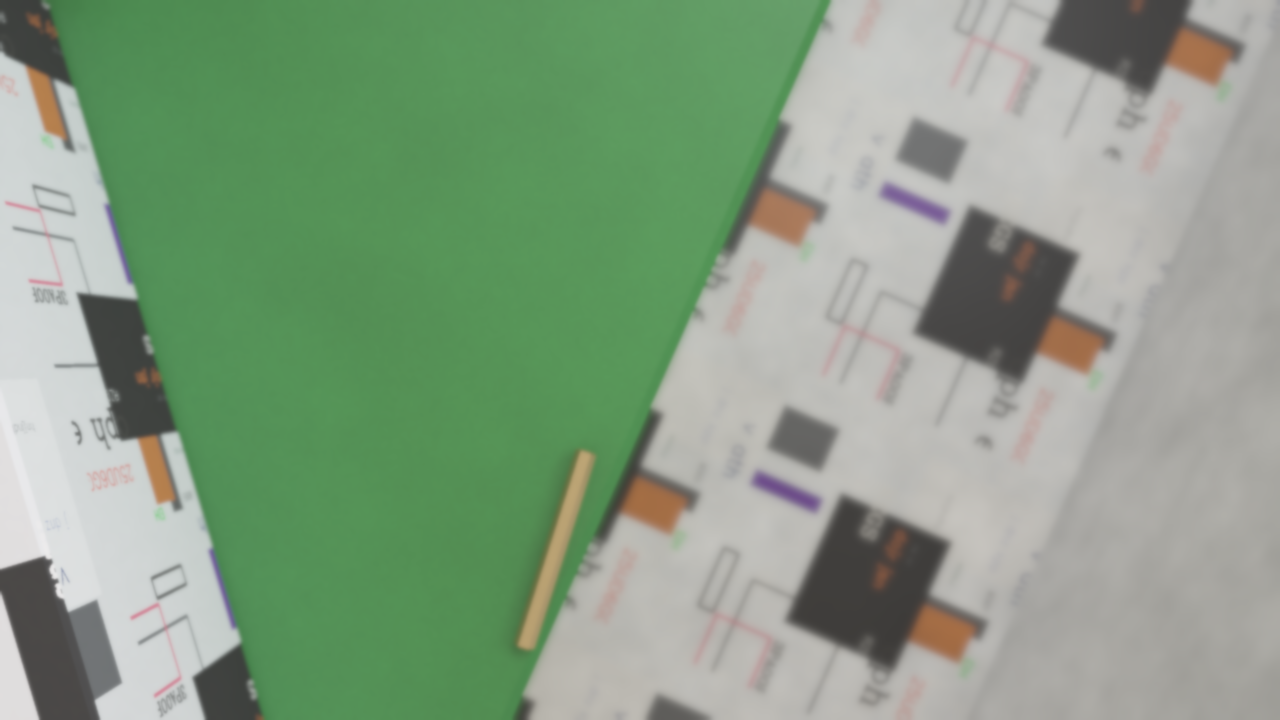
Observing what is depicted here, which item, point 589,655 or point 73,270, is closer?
point 73,270

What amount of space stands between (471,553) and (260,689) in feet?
0.143

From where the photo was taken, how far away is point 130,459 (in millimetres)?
198

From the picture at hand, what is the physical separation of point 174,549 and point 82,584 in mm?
33

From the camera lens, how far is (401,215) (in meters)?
0.221

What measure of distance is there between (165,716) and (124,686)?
1.2 cm

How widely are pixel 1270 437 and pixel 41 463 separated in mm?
667

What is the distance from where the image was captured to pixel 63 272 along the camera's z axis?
19.4 centimetres

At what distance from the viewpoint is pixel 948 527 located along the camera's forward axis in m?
0.940

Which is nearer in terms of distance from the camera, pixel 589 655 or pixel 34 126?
pixel 34 126

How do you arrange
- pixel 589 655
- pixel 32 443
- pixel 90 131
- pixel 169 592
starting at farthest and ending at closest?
pixel 589 655 > pixel 90 131 > pixel 169 592 > pixel 32 443

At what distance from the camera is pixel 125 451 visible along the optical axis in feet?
0.647

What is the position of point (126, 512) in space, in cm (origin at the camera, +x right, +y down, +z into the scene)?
(-7.7, 2.3, 19.1)

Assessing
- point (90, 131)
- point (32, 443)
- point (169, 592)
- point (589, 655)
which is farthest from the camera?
point (589, 655)

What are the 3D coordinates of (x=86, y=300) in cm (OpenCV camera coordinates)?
(-8.6, -0.9, 19.9)

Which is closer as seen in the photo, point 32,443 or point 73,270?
point 32,443

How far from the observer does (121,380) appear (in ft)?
0.668

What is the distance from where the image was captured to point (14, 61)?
0.654 ft

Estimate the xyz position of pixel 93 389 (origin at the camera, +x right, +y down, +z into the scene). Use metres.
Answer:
(-0.082, 0.004, 0.192)

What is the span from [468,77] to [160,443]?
8.0 centimetres

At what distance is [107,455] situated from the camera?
0.190 meters

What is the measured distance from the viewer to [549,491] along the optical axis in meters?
0.221
